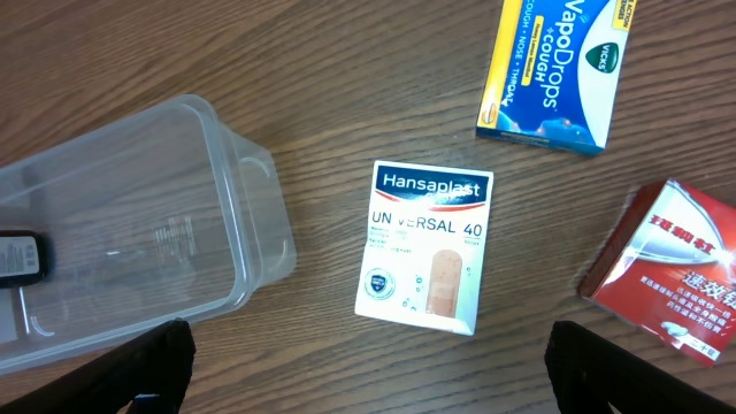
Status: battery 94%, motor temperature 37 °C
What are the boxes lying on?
a wooden surface
How far away from the viewer does the container @ (247, 231) sit in m?
0.215
From where this photo was taken, how far away is the red box @ (673, 270) in m?
0.216
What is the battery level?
94%
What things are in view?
clear plastic bin, Hansaplast box, VapoDrops box, red medicine box, black object, gripper fingers
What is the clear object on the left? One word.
bin
